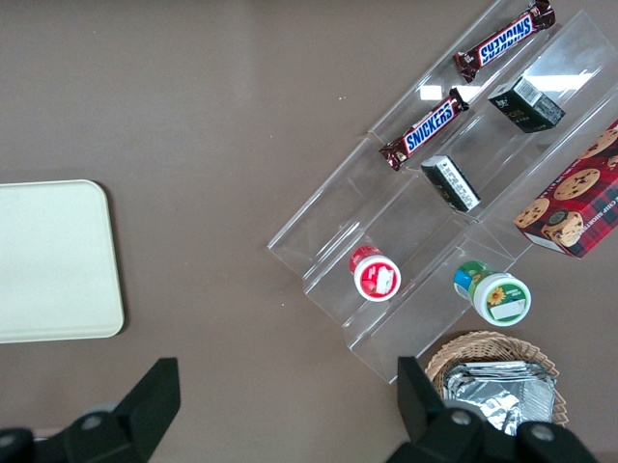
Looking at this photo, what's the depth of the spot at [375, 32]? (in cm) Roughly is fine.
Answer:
Estimated at 55 cm.
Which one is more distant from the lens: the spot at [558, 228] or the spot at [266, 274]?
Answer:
That would be the spot at [266, 274].
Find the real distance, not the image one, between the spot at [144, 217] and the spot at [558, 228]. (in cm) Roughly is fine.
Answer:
Looks like 55 cm.
